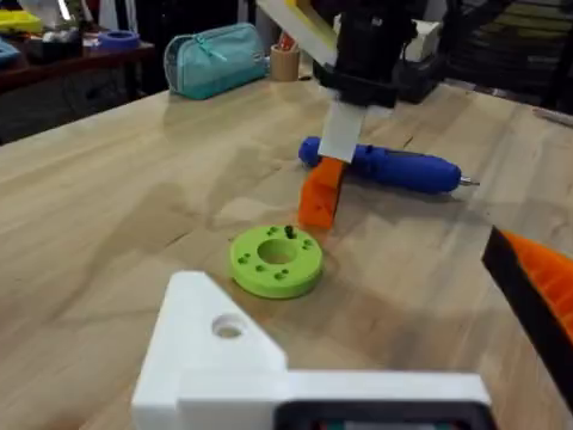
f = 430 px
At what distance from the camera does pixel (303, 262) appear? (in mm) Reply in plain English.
From the lens, pixel (303, 262) is about 396 mm away.
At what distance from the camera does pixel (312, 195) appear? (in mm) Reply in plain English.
From the lens, pixel (312, 195) is about 455 mm away.
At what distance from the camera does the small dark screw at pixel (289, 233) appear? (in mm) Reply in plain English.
From the lens, the small dark screw at pixel (289, 233) is about 421 mm away.
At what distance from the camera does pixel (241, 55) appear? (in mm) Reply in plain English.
From the lens, pixel (241, 55) is about 802 mm away.
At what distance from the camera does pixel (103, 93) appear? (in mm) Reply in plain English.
From the lens, pixel (103, 93) is about 2483 mm away.
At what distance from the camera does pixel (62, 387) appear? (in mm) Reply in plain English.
From the lens, pixel (62, 387) is about 301 mm away.
